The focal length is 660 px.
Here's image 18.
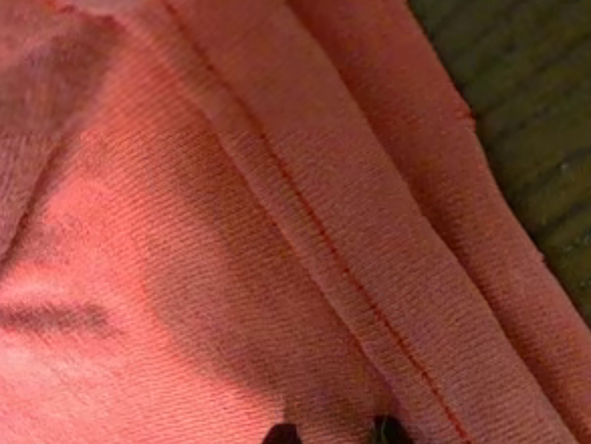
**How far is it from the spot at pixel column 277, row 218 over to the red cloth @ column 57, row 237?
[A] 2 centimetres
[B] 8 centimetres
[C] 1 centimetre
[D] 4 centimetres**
D

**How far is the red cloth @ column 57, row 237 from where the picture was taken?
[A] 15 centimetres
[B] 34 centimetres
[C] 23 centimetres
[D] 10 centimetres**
D

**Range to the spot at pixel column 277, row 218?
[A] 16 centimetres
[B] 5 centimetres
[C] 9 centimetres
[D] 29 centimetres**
C

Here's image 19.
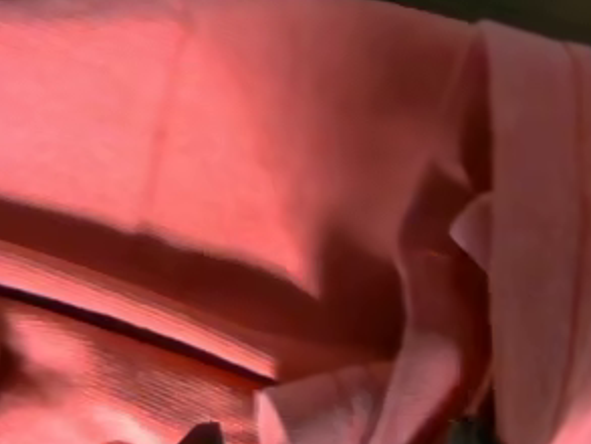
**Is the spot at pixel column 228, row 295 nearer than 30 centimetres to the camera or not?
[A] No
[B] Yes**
B

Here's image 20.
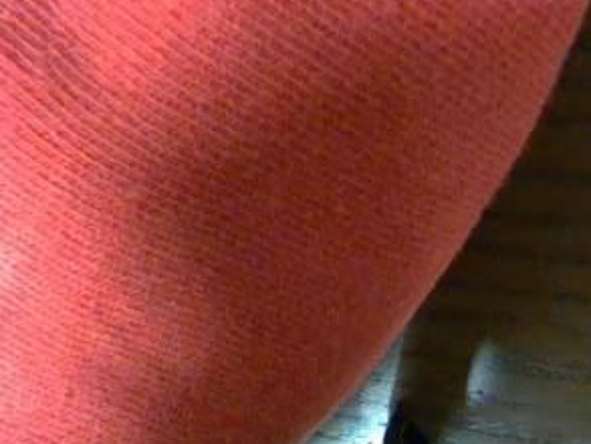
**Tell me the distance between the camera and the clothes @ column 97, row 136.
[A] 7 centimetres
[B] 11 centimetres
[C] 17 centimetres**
A

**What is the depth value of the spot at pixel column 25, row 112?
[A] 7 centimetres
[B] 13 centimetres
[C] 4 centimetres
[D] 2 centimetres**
A

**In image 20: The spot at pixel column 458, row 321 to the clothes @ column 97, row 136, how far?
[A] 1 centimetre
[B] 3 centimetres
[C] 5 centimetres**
C

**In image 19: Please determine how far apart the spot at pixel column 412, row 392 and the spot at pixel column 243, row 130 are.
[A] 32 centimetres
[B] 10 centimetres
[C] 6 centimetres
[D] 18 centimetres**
C

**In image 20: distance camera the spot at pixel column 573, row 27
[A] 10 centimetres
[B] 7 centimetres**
B

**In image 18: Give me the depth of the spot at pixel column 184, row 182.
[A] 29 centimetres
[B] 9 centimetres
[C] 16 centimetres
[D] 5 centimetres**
B

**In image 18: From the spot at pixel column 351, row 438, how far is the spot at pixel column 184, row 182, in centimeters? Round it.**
4 centimetres.

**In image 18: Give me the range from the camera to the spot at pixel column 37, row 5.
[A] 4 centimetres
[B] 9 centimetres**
B

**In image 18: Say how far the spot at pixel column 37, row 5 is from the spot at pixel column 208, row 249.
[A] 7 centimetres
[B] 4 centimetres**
B

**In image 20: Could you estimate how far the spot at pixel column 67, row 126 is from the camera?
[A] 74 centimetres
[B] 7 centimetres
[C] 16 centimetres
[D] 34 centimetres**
B

